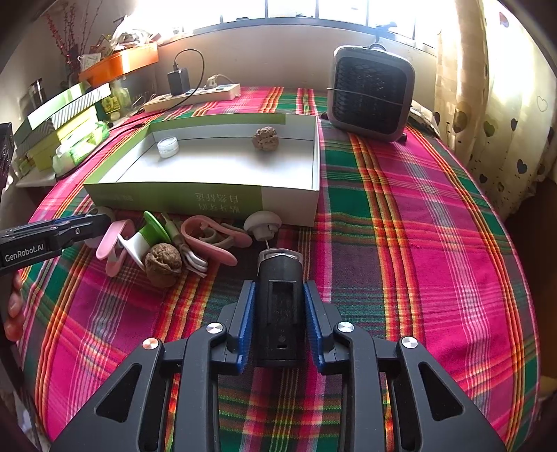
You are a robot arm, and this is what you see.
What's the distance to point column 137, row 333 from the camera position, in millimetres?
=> Its depth is about 107 millimetres.
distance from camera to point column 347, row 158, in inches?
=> The camera is 8.9 inches from point column 347, row 158.
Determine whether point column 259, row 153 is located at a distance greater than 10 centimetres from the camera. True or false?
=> true
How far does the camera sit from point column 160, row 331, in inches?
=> 4.3 inches, roughly.
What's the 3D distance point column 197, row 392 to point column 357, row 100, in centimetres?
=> I get 31.5 centimetres.
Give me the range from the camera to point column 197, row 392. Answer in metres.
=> Close to 0.047 metres.
